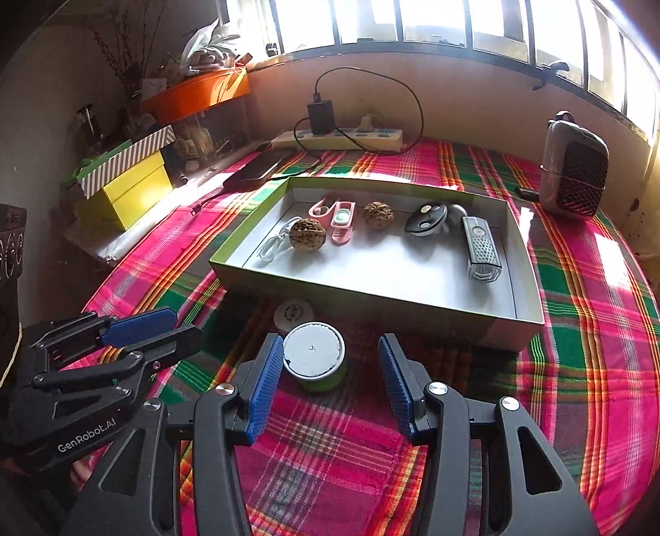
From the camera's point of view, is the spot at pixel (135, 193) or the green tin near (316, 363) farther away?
spot at pixel (135, 193)
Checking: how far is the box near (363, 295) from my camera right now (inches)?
5.7
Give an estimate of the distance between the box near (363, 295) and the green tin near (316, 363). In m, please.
0.048
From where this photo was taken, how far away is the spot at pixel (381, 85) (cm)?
40.8
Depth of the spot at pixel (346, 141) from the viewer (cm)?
40.9
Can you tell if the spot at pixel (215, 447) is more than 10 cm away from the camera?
no
